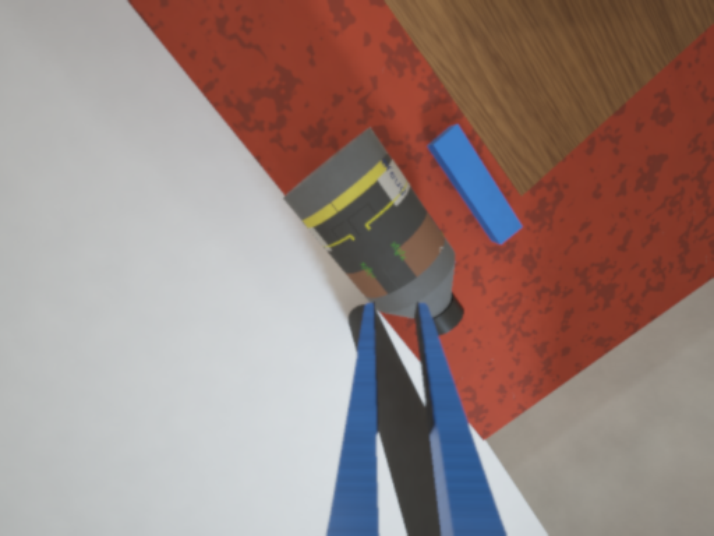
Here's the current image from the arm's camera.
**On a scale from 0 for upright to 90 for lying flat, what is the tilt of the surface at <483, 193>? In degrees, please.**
90

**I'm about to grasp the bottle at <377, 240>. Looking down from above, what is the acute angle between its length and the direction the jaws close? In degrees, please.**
53

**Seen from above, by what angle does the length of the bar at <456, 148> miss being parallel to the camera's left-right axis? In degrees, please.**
51

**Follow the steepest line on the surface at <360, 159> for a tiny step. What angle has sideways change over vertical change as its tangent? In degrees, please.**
64

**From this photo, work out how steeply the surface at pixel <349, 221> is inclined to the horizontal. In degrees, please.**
18

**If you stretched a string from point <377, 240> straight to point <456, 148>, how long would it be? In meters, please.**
0.089

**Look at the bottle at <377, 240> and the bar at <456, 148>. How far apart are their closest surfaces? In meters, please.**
0.033

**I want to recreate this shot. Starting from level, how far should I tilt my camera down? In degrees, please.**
72

